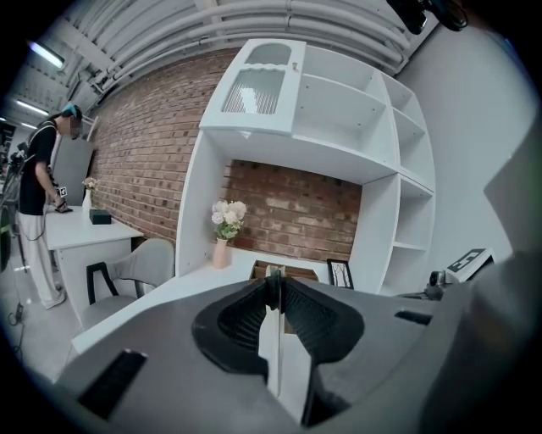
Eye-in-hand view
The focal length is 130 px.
Q1. Where in the image do you see any container, and how far from the camera (in centimetres)?
A1. (298, 272), 38.5 cm

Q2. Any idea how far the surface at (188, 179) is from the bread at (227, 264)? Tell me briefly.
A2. I can't see the bread here.

